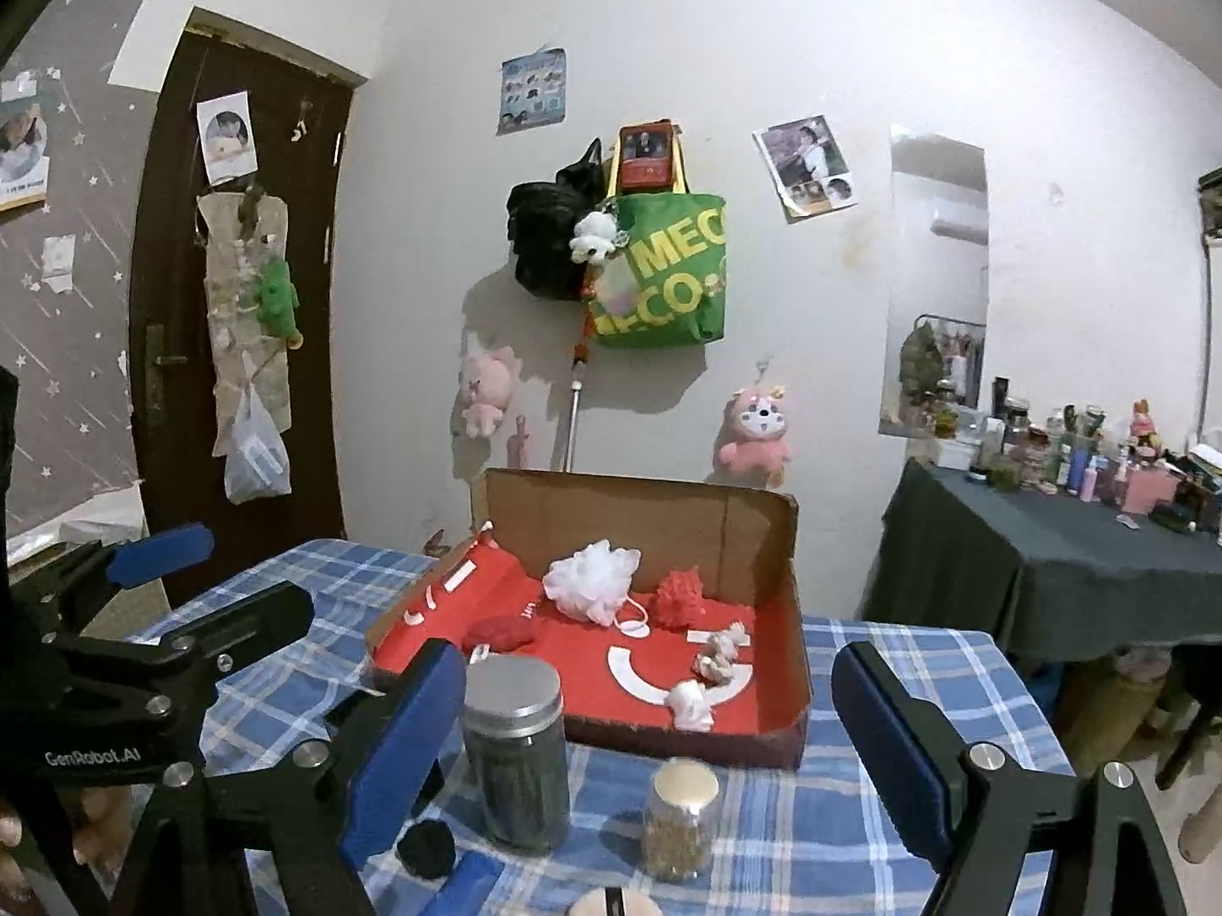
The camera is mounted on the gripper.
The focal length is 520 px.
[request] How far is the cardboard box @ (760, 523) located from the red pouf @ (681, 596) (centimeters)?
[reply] 12.3cm or so.
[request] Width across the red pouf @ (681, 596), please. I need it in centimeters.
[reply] Something like 5.7cm.
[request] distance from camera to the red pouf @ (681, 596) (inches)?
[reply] Roughly 20.4in from the viewpoint.
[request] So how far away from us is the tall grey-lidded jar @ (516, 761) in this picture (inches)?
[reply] Estimated at 9.5in.
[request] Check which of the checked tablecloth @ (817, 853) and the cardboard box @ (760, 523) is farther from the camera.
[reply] The cardboard box, I'd say.
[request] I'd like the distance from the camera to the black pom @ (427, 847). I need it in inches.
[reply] It's roughly 9.3in from the lens.
